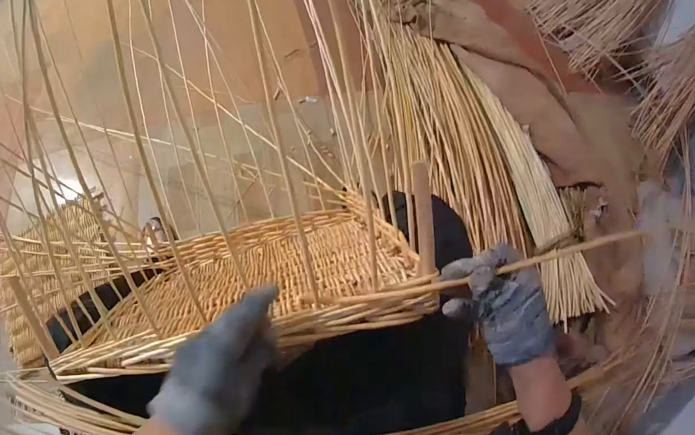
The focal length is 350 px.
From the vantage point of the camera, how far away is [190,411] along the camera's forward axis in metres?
0.187

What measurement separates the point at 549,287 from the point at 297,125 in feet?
2.699

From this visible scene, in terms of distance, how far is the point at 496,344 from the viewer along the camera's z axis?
0.297 m

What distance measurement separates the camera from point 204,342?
0.695 feet

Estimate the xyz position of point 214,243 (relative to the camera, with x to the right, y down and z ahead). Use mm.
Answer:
(-276, 55, 689)

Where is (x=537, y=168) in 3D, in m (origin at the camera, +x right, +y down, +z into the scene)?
(0.559, -0.142, 0.902)

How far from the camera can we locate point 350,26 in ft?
3.705

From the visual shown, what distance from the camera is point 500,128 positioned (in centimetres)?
97.6

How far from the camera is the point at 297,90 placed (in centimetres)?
106.4

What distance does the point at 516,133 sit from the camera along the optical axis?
3.120 ft

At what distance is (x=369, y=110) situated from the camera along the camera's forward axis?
1024 millimetres

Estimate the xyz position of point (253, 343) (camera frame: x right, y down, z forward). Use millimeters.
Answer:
(-66, 92, 235)

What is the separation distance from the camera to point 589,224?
0.765m
